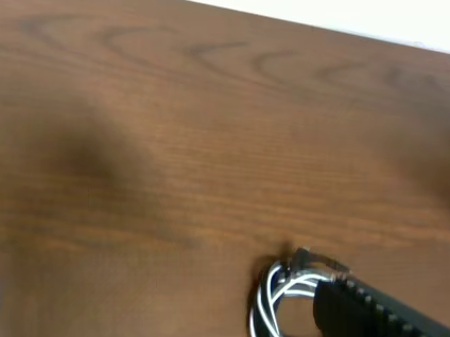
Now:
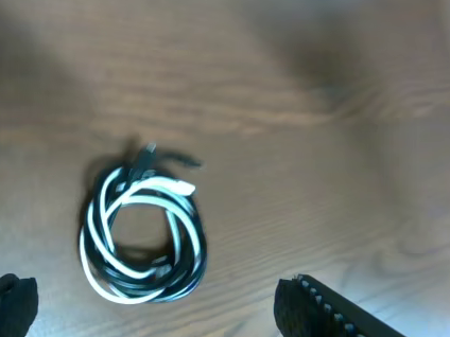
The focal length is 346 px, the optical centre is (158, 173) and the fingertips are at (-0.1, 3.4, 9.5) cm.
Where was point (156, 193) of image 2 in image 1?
[310, 288]
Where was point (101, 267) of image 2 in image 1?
out of view
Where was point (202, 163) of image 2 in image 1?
[349, 268]
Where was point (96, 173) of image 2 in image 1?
[260, 268]
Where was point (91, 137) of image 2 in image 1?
[253, 239]
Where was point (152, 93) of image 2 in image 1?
[300, 207]
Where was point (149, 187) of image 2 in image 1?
[304, 282]
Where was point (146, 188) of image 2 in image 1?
[302, 282]
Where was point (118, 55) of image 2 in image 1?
[269, 178]
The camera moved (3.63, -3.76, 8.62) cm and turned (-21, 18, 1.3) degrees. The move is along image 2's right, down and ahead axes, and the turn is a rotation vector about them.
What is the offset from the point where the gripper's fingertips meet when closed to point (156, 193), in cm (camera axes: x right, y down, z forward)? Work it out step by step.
Same point in image 1: (310, 288)
Lens distortion: small
With the camera's turn undone = (310, 288) rotated by (21, -18, -1.3) degrees = (189, 151)
Shift in y = 151 - 193 = -42 px
Pixels from centre = 151 - 173 = -22 px
Depth = (focal length * move down - pixels from centre * move ahead) / shift = (346 * (-3.76) - (-22) * 8.62) / (-42) = (-1300.96 - (-189.64)) / (-42) = -1111.32 / (-42) = 26.5 cm
Right of the camera = (x - centre x) * depth / focal length = (156 - 158) * 26.5 / 346 = -0.2 cm
Down from the camera = (y - centre y) * depth / focal length = (193 - 173) * 26.5 / 346 = 1.5 cm
From the fingertips = (right, down, depth) - fingertips = (-0.2, 1.5, 26.5) - (-0.1, 3.4, 9.5) = (-0.1, -1.9, 17.0) cm
Would the fingertips close on that exact spot? no
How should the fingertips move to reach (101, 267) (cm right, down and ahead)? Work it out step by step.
Same point in image 1: out of view, so can't triangulate
Depth: about 24.2 cm
Right of the camera = (x - centre x) * depth / focal length = (101 - 158) * 24.2 / 346 = -4.0 cm
Down from the camera = (y - centre y) * depth / focal length = (267 - 173) * 24.2 / 346 = 6.6 cm
From the fingertips = (right, down, depth) - fingertips = (-4.0, 6.6, 24.2) - (-0.1, 3.4, 9.5) = (-3.9, 3.2, 14.7) cm
Would the fingertips close on that exact spot? no
